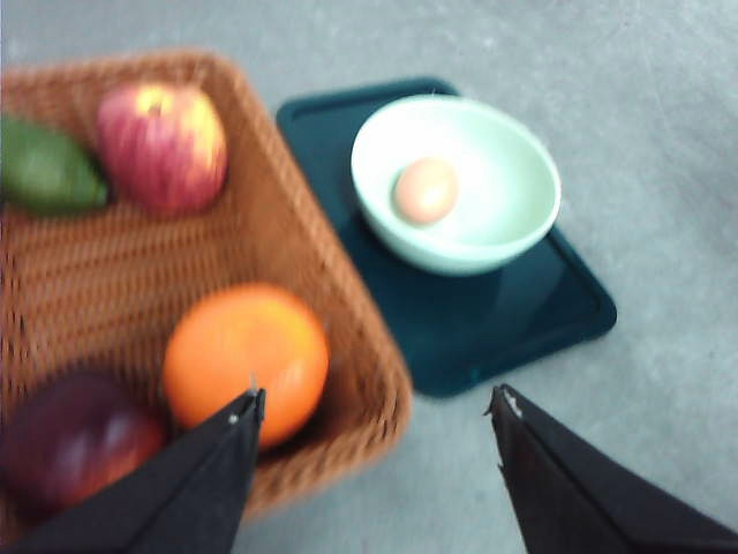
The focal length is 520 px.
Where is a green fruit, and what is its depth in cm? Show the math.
Position in the image: (50, 178)
Edges: (53, 130), (53, 215)
Apparent span = 215 - 130 = 85 px
Actual span ~ 4.7 cm
Depth = focal length * actual span / apparent span = 520 * 4.7 / 85 = 28.8 cm
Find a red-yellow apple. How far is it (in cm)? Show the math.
Position in the image: (159, 129)
Edges: (162, 83), (162, 215)
Apparent span = 215 - 83 = 132 px
Actual span ~ 7.8 cm
Depth = focal length * actual span / apparent span = 520 * 7.8 / 132 = 30.7 cm
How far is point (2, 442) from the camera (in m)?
0.207
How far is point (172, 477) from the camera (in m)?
0.086
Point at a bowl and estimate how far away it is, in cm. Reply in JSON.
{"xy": [505, 210], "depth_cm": 37.7}
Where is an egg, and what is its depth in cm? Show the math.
Position in the image: (427, 189)
Edges: (394, 191), (458, 191)
Apparent span = 458 - 394 = 64 px
Actual span ~ 4.6 cm
Depth = focal length * actual span / apparent span = 520 * 4.6 / 64 = 37.4 cm
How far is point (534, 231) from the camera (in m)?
0.322
